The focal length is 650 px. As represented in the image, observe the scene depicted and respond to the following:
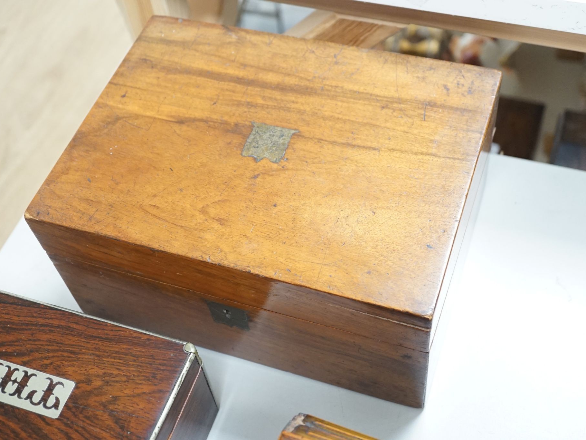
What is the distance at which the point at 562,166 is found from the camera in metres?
1.09

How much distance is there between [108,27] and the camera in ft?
5.82

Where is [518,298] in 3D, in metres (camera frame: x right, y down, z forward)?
(0.32, 0.11, 0.91)

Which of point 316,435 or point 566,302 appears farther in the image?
point 566,302

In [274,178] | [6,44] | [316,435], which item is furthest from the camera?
[6,44]

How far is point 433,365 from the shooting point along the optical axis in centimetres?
83

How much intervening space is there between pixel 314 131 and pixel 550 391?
45cm

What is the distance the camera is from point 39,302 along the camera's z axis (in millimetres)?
751

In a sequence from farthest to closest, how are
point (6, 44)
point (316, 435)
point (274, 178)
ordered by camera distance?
point (6, 44) > point (274, 178) > point (316, 435)

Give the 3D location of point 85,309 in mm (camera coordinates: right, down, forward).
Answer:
(-293, 126, 918)

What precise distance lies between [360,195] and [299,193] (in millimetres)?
70

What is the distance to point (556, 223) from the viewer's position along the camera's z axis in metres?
0.97

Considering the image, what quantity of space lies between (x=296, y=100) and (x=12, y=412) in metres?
0.49

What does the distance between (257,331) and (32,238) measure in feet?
1.48

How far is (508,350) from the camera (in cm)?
87

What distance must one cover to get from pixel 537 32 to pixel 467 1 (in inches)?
4.5

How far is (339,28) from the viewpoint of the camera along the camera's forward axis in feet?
3.50

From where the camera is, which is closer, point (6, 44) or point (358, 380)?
point (358, 380)

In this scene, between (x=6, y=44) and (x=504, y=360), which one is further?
(x=6, y=44)

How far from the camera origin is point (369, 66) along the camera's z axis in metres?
0.86

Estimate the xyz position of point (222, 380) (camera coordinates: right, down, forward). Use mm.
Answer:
(-94, 214, 865)

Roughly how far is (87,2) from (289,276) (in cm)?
133

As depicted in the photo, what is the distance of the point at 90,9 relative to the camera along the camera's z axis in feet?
5.66
